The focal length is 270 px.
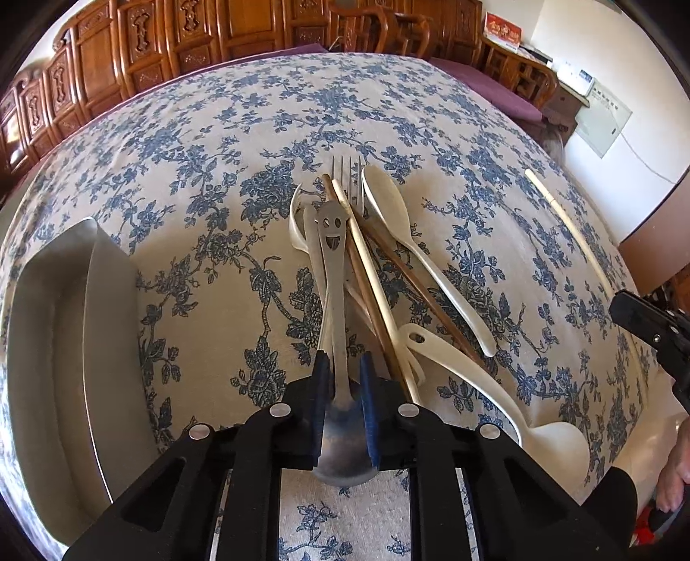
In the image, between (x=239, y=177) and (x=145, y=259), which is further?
(x=239, y=177)

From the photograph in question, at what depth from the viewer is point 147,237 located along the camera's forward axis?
167mm

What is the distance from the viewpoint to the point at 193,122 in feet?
0.800

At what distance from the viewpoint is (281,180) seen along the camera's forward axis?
0.649ft

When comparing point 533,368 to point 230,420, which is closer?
point 230,420

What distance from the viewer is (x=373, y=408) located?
8.1 centimetres

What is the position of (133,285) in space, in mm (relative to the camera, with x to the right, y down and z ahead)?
(-148, -6, 142)

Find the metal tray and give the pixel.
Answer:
(64, 345)

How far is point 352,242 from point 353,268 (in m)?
0.017

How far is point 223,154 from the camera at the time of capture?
212 mm

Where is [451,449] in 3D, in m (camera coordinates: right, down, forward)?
(0.031, 0.045, 0.062)

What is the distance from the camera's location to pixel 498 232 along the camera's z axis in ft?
0.639

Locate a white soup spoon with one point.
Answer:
(556,449)

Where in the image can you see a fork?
(359, 193)

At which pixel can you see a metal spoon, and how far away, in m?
(334, 258), 0.149 m

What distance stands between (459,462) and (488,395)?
6.7cm

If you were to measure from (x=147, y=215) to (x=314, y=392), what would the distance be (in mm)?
208

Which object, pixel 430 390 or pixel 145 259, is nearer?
pixel 430 390

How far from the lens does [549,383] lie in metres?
0.142

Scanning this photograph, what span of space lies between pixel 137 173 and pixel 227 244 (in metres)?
0.179

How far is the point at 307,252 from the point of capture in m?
0.164
